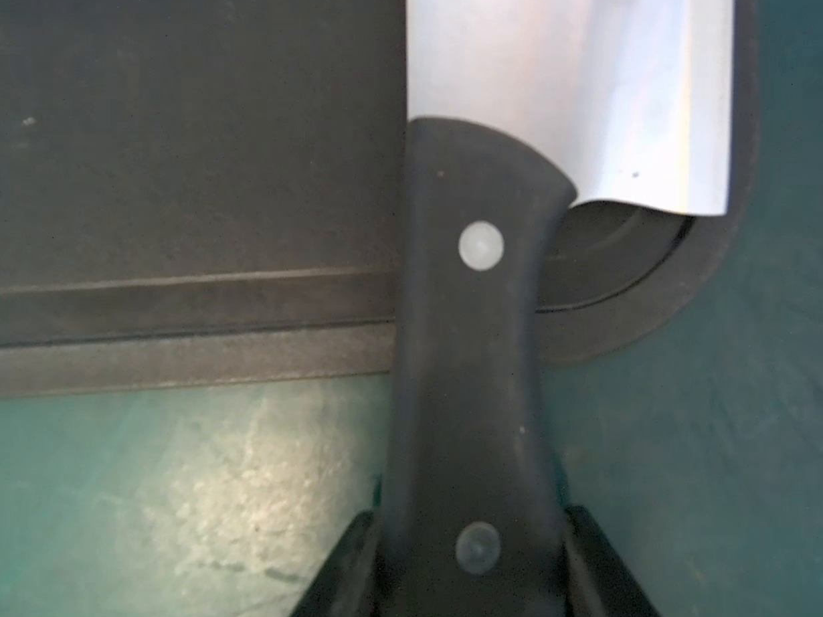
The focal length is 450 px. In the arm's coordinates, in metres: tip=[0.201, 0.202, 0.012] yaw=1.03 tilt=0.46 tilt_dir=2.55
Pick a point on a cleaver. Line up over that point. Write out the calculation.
Cleaver: pixel (569, 46)
Where the gripper would land: (460, 551)
Gap right in the picture ≈ 0.019 m
Gap up in the picture ≈ 0.095 m
Picture right, in the arm's axes = (cos(yaw), sin(yaw)) = (cos(1.03), sin(1.03)) = (0.515, 0.857)
Picture up, in the arm's axes = (-sin(yaw), cos(yaw)) = (-0.857, 0.515)
Move = gap right × picture right + gap up × picture up = 0.019 × (0.515, 0.857) + 0.095 × (-0.857, 0.515) = (-0.072, 0.065) m
Goal = tip + move = (0.201, 0.202) + (-0.072, 0.065) = (0.129, 0.267) m
Distance to move = √((-0.072)² + 0.065²) = 0.097 m
Lined up before moving (within 0.02 m)? 0.097 ≥ 0.02, so no
